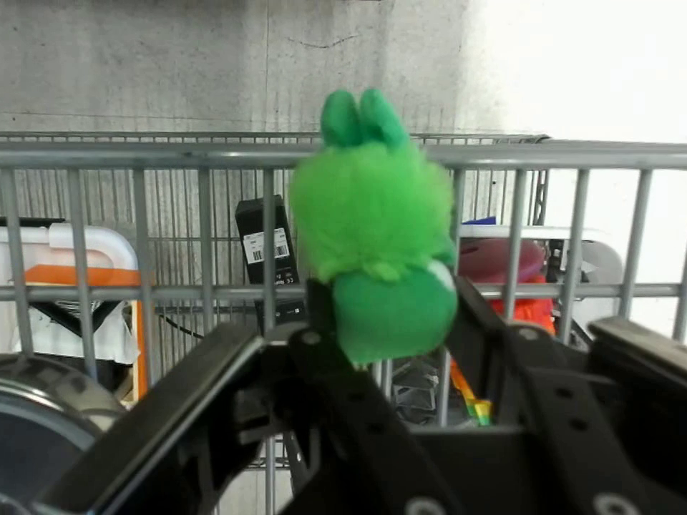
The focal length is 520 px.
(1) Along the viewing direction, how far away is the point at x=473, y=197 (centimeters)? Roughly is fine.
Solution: 93
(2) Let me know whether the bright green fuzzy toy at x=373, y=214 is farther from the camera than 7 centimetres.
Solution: Yes.
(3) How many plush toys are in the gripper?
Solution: There is one plush toy in the gripper.
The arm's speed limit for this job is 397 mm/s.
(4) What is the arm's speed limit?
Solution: 397 mm/s
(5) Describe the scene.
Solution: A dark gripper holds a fuzzy green plush toy in front of a grey metal wire rack. Behind the bars are various items, including a black box with a white label and some containers. A pale wall is visible in the background.
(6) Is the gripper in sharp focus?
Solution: No, it's blurry.
